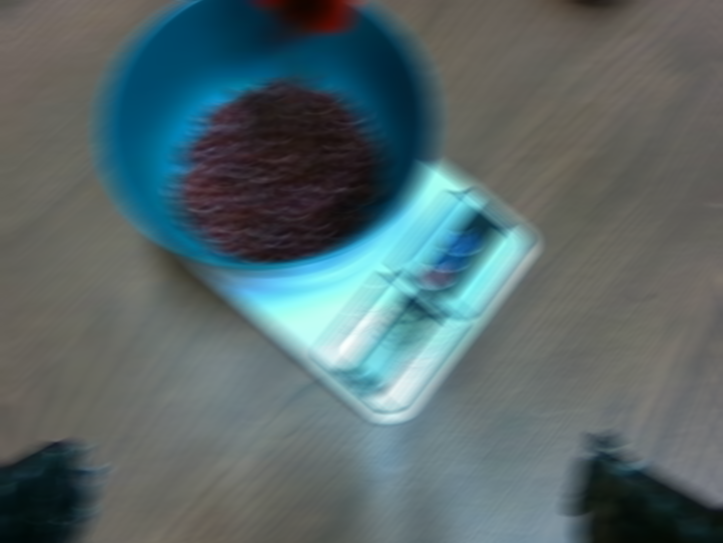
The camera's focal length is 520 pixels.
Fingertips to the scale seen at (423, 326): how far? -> 8.8 inches.
